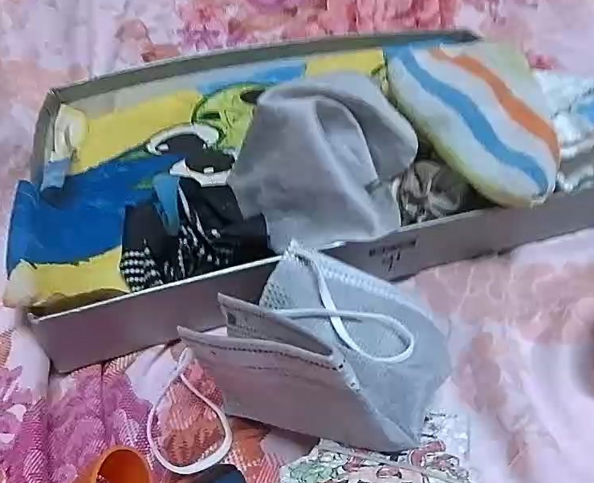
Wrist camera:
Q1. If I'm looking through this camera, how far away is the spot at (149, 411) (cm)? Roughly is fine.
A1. It's roughly 24 centimetres from the lens.

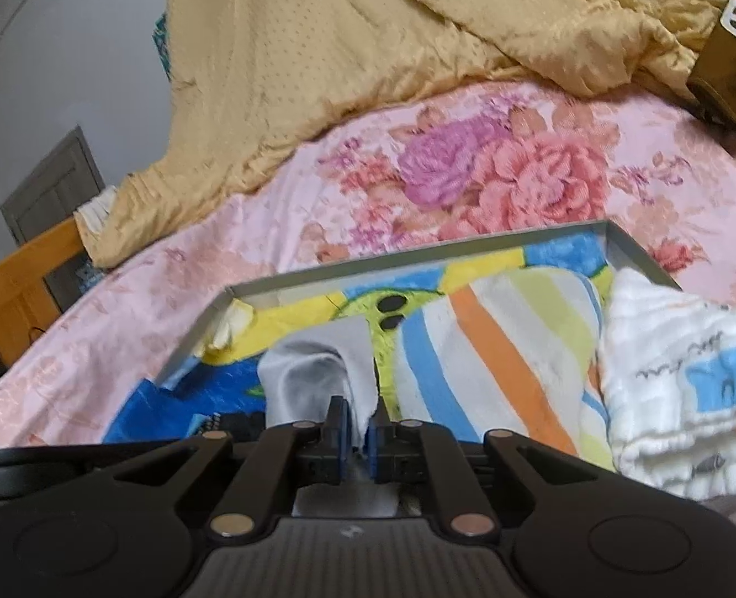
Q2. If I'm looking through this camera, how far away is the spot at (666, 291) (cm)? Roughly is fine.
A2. It's roughly 16 centimetres from the lens.

